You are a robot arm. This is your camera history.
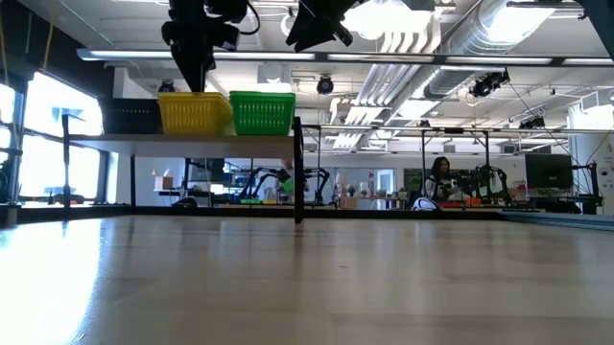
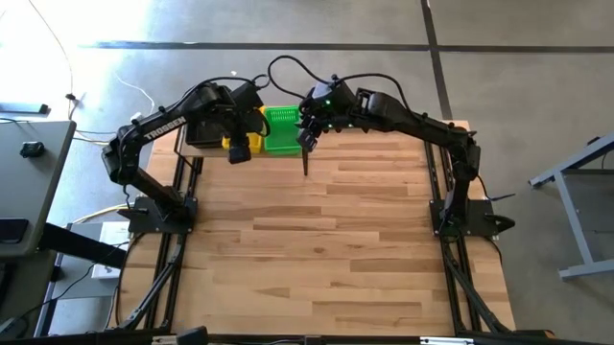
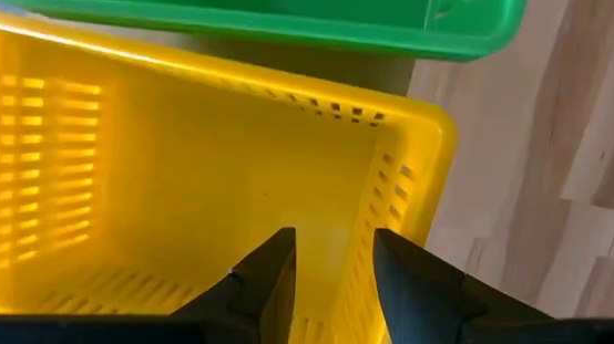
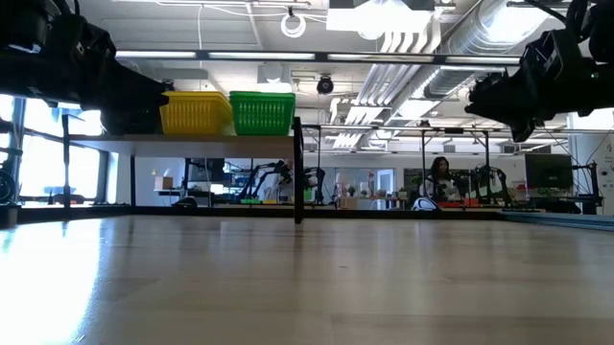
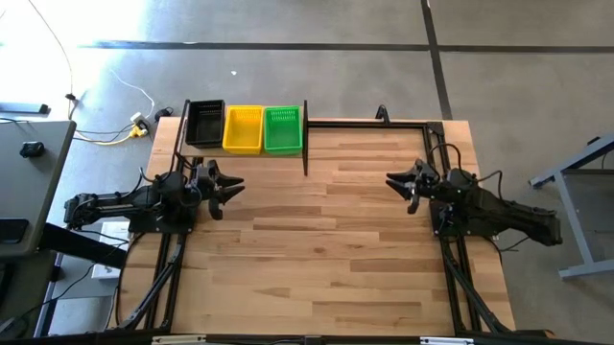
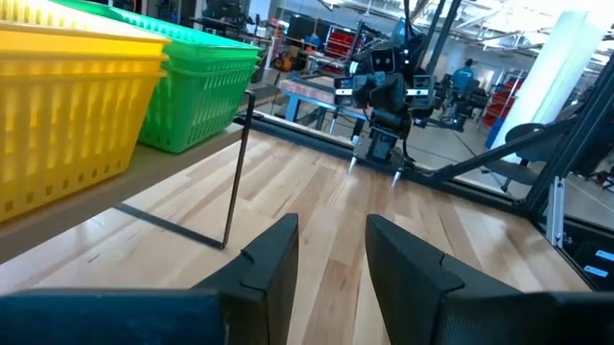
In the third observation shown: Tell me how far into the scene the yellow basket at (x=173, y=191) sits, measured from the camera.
0.229 metres
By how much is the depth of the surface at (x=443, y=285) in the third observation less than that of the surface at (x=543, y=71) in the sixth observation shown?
2.892 metres
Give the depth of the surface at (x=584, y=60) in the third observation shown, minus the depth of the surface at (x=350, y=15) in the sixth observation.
-3.833 metres
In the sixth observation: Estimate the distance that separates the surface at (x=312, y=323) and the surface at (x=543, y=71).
3.675 metres
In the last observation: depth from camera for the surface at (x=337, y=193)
0.572 metres
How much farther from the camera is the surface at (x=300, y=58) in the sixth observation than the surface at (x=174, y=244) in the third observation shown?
4.045 metres
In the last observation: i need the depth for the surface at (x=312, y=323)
0.291 metres
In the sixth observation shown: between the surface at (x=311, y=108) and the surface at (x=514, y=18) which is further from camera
the surface at (x=514, y=18)
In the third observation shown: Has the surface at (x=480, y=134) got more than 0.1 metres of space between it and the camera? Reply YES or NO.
YES
